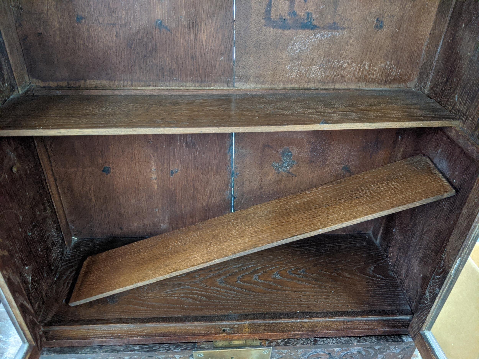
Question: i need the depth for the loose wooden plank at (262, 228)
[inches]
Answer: The loose wooden plank at (262, 228) sits 41.0in from the camera.

